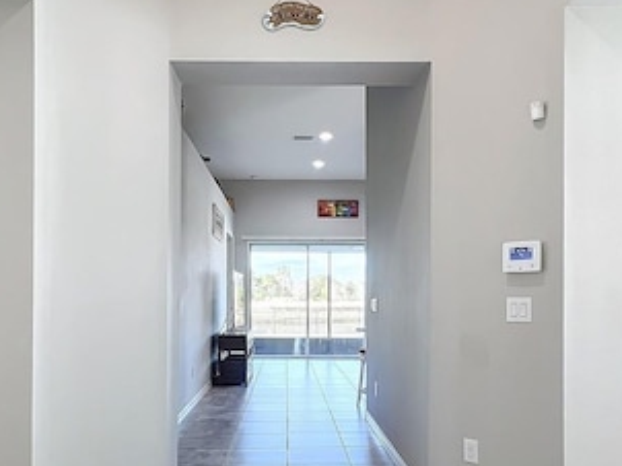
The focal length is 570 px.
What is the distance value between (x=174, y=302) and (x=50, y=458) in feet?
3.57

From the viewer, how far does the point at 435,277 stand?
3.09 metres

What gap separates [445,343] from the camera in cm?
303

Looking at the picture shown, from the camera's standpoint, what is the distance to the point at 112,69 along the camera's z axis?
9.84 feet

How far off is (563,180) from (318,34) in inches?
59.1

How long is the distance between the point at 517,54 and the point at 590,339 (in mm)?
1403

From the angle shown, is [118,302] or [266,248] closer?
[118,302]

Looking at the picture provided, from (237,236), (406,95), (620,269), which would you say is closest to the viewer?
(620,269)

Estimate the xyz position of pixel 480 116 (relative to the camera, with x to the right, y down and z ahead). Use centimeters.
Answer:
(87, -57, 303)

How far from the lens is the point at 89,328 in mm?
2763

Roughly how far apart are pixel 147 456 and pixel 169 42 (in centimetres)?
223

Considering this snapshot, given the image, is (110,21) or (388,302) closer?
(110,21)

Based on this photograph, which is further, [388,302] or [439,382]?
[388,302]

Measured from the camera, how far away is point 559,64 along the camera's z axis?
8.86 ft

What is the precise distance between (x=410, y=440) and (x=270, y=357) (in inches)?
302

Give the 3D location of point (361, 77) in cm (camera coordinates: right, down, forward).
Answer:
(29, -87, 344)

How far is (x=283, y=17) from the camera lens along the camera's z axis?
127 inches

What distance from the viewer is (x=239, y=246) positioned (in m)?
10.5

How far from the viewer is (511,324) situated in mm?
2771

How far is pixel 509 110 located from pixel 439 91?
0.42 m

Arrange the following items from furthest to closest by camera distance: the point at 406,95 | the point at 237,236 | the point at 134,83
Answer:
1. the point at 237,236
2. the point at 406,95
3. the point at 134,83

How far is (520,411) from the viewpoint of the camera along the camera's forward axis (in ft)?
8.83

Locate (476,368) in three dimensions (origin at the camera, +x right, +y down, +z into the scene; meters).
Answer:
(0.86, 0.71, 2.89)
